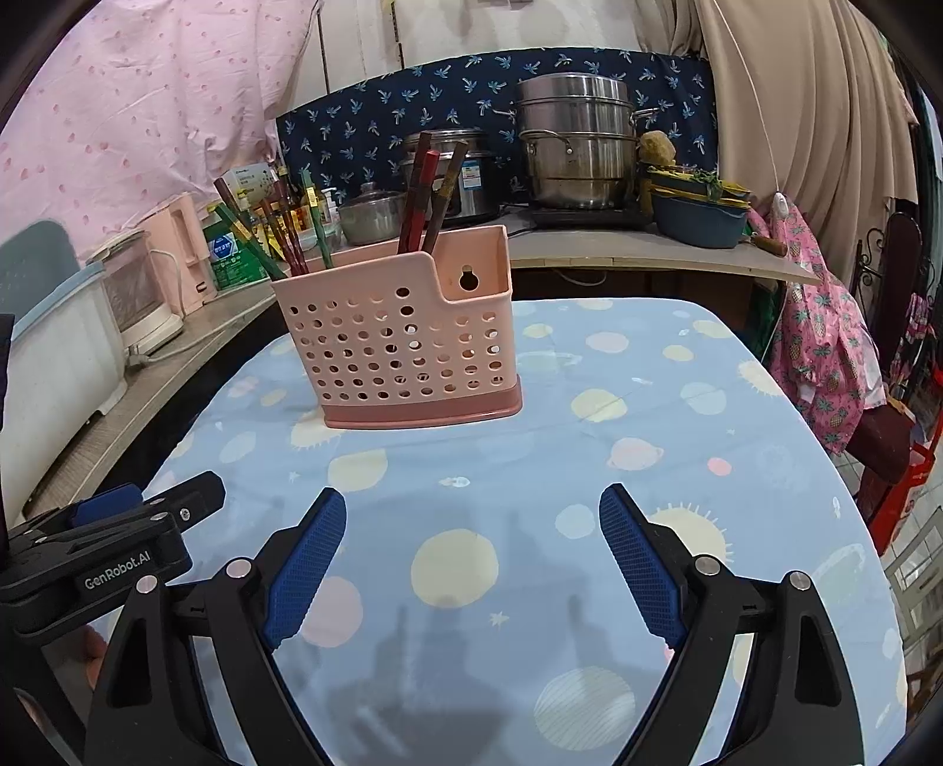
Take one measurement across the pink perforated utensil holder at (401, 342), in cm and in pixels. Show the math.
Physical size ≈ 16.1 cm
Opposite edges: (387, 242), (414, 427)
Size in the image = √((414 - 387)² + (427 - 242)²) = 187 px
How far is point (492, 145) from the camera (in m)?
0.939
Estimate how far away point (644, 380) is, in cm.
31.8
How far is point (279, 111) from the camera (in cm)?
86.3
